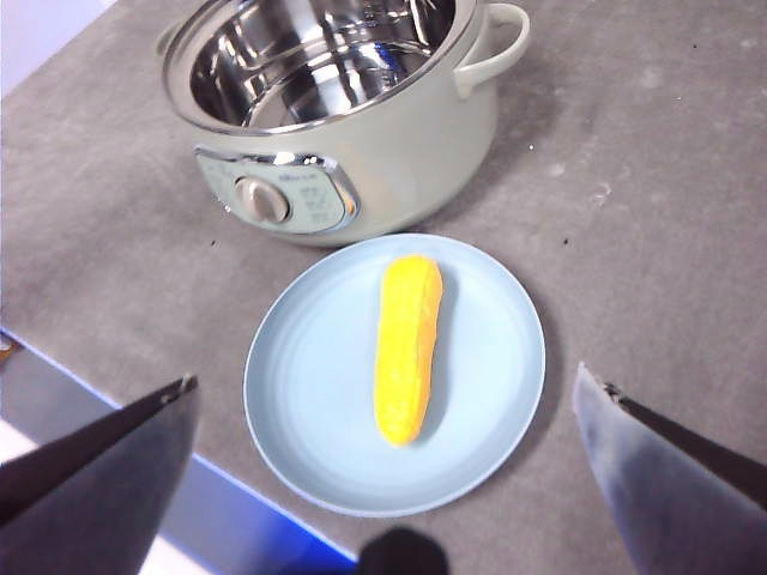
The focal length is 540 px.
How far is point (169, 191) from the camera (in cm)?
54.8
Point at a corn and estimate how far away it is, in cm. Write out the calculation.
Pixel: (411, 288)
Edge pixels: (397, 445), (414, 255)
Size in the image = sqrt((414 - 397)^2 + (445 - 255)^2) = 191 px
Physical size: about 13.0 cm
Distance from the camera = focal length * physical size / size in the image = 540 * 13.0 / 191 = 36.8 cm
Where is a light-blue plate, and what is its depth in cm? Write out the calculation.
Pixel: (318, 437)
Edge pixels: (286, 483), (502, 267)
Size in the image = sqrt((502 - 286)^2 + (483 - 267)^2) = 305 px
Physical size: about 20.2 cm
Distance from the camera = focal length * physical size / size in the image = 540 * 20.2 / 305 = 35.8 cm
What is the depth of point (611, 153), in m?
0.440
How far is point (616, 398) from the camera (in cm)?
11.7
